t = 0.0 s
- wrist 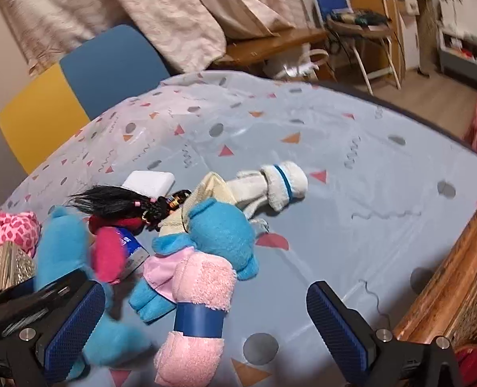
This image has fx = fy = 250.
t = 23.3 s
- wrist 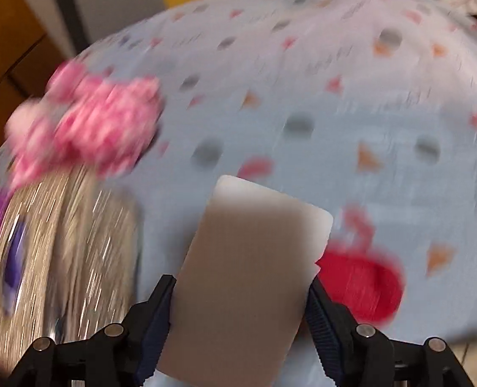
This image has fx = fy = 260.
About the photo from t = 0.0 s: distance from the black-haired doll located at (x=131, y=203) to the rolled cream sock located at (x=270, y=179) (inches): 7
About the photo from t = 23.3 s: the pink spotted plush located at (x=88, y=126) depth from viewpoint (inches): 9
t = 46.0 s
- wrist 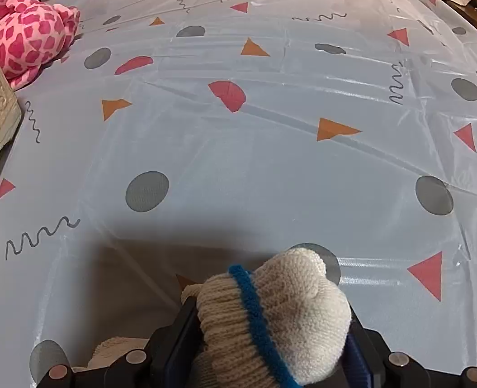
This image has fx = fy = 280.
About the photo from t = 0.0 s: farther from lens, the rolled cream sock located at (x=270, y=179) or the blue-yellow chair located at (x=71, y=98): blue-yellow chair
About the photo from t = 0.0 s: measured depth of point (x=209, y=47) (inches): 36
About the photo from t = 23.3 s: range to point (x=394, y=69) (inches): 10
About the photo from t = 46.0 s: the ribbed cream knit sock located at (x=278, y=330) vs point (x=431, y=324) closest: ribbed cream knit sock located at (x=278, y=330)
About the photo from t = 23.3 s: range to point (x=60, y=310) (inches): 5
